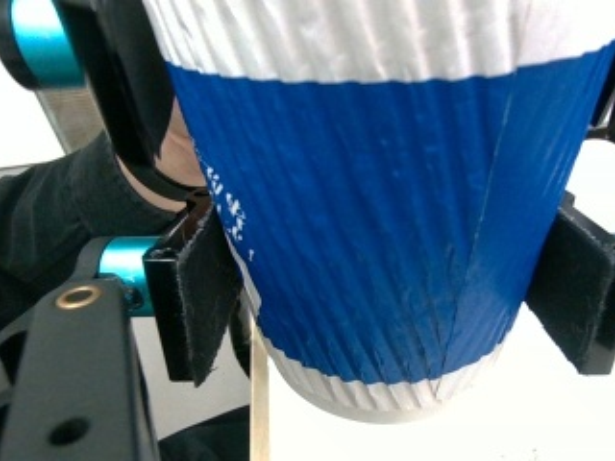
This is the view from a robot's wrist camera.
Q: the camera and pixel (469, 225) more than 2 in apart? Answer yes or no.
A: yes
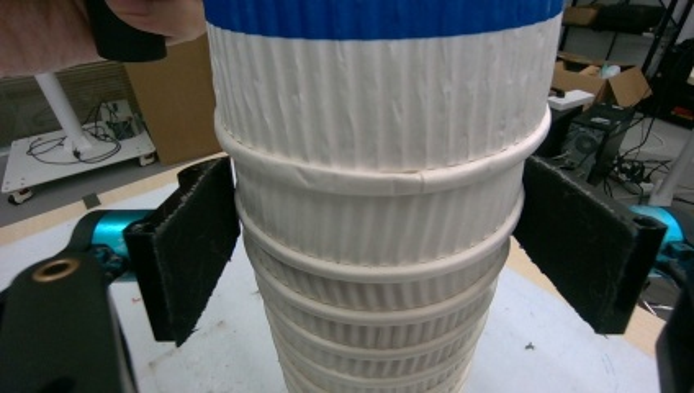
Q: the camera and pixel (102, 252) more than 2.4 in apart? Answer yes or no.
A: yes
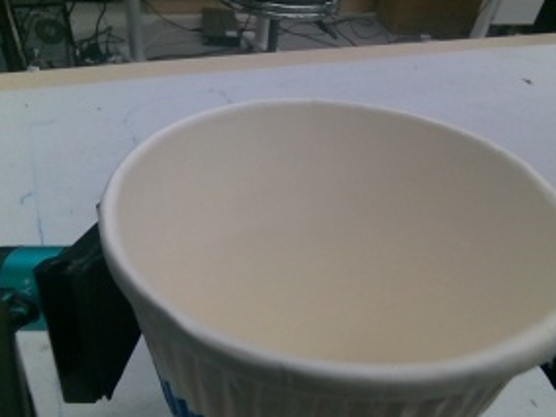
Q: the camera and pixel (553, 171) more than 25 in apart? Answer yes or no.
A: no
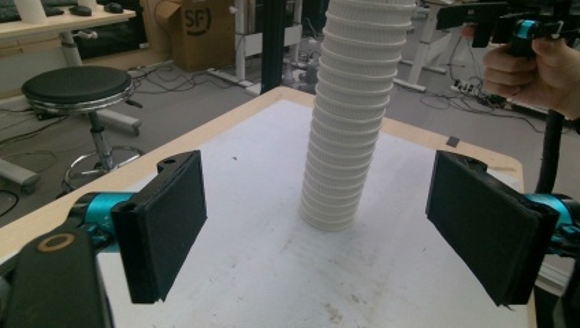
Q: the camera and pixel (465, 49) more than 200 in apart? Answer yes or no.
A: no
